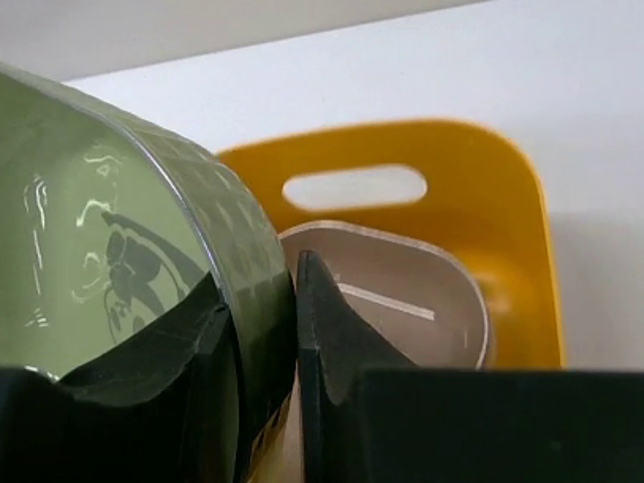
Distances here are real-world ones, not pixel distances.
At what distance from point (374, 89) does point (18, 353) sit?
0.33 metres

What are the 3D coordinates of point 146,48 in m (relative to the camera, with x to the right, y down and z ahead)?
(-0.170, -0.187, 0.581)

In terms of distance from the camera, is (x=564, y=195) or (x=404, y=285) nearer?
(x=404, y=285)

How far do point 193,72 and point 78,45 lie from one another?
0.13 meters

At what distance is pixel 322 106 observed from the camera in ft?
1.60

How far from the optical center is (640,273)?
34.2 cm

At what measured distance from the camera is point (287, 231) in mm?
357

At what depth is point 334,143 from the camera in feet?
1.04

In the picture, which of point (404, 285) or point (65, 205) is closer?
point (65, 205)

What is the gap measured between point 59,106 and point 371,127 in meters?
0.16

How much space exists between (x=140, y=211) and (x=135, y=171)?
12 mm

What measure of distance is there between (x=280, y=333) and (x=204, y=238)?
0.03 m

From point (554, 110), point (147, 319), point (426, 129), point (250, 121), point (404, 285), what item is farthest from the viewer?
point (250, 121)

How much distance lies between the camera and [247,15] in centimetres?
52.5

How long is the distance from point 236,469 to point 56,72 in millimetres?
629

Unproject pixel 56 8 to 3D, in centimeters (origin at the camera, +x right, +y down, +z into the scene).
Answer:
(-24.8, -21.6, 55.0)

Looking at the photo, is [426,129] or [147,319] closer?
[147,319]

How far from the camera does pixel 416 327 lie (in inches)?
13.13

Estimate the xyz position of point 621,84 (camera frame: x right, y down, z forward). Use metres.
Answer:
(0.194, -0.102, 0.400)

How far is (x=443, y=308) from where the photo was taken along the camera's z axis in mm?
320

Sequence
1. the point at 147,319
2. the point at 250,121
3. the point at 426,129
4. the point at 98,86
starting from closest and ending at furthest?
1. the point at 147,319
2. the point at 426,129
3. the point at 250,121
4. the point at 98,86

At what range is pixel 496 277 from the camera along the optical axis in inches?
14.17

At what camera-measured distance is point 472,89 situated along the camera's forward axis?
442 millimetres
